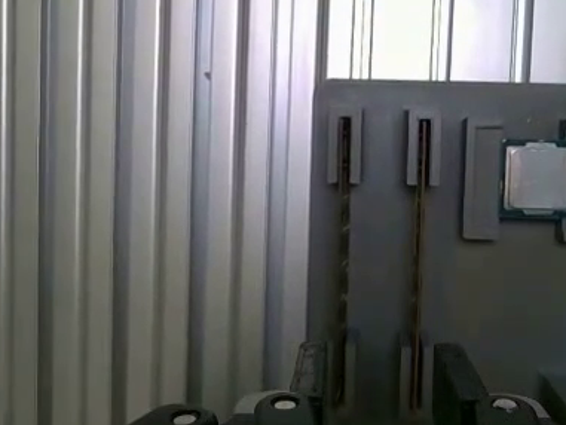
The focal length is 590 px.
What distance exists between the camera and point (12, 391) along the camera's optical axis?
32.8 centimetres

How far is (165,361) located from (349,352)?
3.96 inches

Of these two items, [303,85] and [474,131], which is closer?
[474,131]

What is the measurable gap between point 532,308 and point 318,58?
0.532 ft

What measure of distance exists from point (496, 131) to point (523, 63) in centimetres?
4.1

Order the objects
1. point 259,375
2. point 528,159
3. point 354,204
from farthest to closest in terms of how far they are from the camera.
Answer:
point 259,375 > point 354,204 > point 528,159

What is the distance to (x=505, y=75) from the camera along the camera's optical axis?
275mm

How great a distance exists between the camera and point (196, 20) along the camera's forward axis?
29.4 cm

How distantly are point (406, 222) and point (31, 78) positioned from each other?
7.98 inches

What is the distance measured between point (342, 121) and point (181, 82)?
8.8 cm

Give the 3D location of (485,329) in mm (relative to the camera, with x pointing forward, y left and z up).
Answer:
(286, -100, -58)

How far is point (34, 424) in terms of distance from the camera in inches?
12.89

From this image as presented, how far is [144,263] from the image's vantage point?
1.019 ft

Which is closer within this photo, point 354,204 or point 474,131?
point 474,131

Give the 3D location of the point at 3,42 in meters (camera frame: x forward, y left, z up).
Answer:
(0.306, 0.141, 0.087)

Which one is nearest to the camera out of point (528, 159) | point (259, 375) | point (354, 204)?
point (528, 159)

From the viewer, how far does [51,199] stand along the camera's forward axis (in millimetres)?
315

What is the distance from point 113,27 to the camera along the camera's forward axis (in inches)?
11.75

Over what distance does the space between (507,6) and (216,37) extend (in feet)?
0.47

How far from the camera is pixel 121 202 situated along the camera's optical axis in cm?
30.9

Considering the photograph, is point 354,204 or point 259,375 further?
point 259,375

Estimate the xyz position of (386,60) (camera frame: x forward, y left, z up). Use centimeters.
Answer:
(28.2, -5.1, 7.5)

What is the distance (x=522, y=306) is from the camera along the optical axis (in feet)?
0.92
